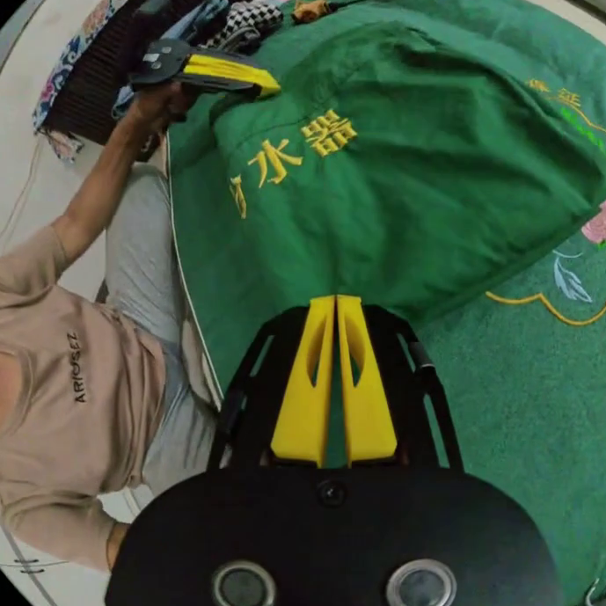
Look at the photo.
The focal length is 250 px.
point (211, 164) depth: 38.0cm
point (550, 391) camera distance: 12.9cm
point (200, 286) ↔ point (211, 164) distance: 21.3cm
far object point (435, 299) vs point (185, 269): point (185, 269)
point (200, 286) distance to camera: 35.5cm
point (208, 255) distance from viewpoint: 35.0cm
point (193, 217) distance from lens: 38.2cm
